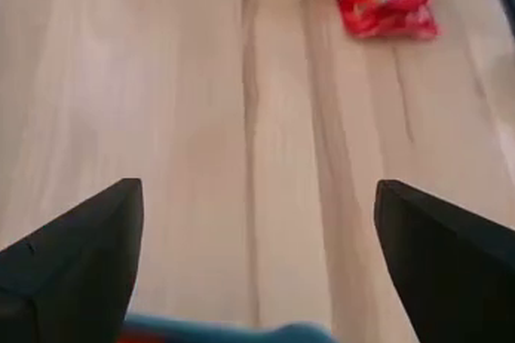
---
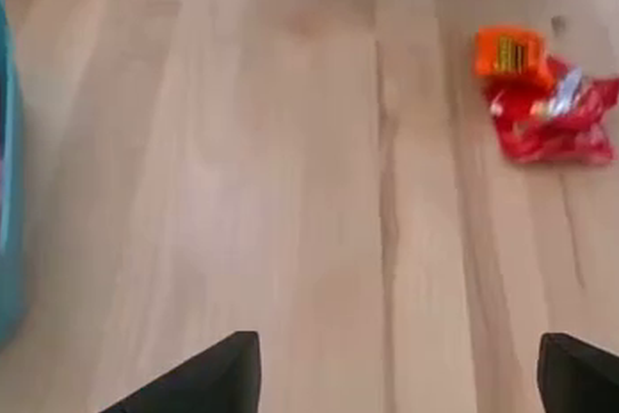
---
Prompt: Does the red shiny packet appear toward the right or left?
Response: right

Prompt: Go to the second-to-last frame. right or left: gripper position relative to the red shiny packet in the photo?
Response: left

